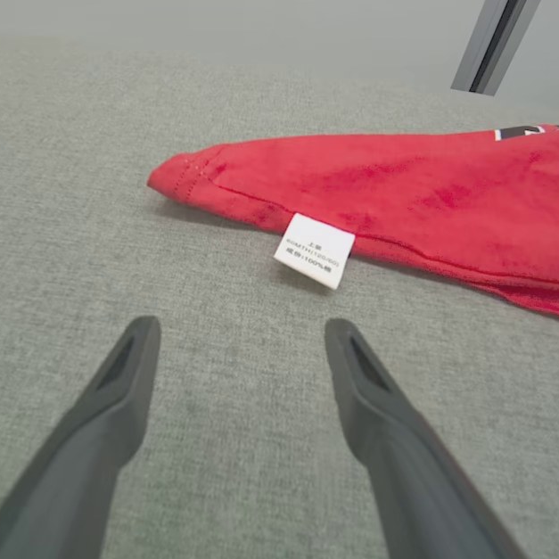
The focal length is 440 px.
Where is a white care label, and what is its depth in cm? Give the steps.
Pixel: (315, 245)
Edge pixels: (285, 233), (345, 263)
Size in the image = sqrt((345 - 285)^2 + (263 - 233)^2) = 67 px
Actual size: about 2.6 cm
Depth = focal length * actual size / size in the image = 440 * 2.6 / 67 = 17.1 cm
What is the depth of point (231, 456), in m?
0.125
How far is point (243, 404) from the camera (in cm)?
13.5
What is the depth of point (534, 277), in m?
0.168
